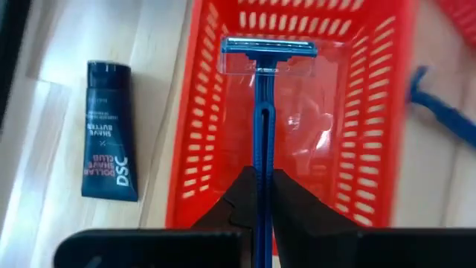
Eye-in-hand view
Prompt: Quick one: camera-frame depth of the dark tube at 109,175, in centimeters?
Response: Maybe 17.8 cm.

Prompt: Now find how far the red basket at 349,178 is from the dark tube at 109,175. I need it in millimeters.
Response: They're about 170 mm apart.

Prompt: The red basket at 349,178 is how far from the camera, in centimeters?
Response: The depth is 15.7 cm.

